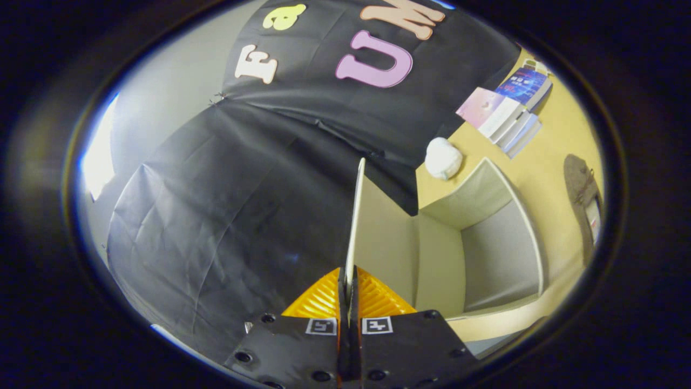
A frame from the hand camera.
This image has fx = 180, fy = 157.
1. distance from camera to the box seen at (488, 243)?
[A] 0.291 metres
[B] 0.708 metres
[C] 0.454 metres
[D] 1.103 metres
[A]
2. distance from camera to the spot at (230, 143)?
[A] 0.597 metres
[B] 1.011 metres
[A]
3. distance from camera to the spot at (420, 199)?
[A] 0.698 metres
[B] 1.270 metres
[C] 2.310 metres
[A]
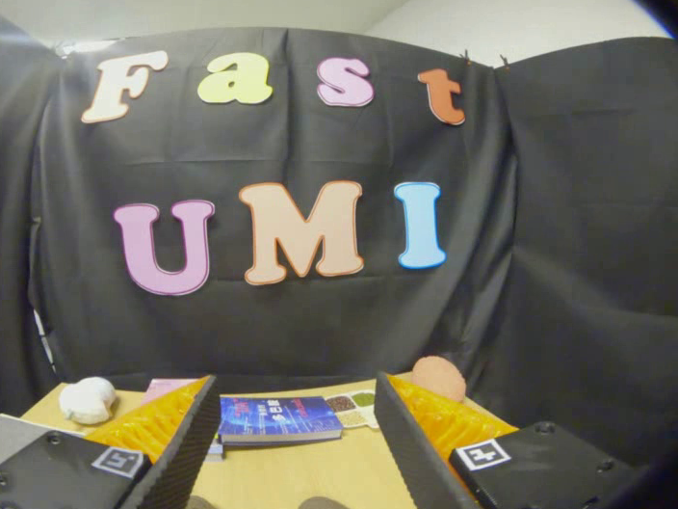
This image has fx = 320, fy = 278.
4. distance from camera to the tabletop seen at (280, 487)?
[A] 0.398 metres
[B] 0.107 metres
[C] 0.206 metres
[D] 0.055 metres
[A]
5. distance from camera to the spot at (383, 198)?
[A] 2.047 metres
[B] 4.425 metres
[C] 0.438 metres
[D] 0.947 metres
[D]
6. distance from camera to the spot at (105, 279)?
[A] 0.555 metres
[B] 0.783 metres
[B]
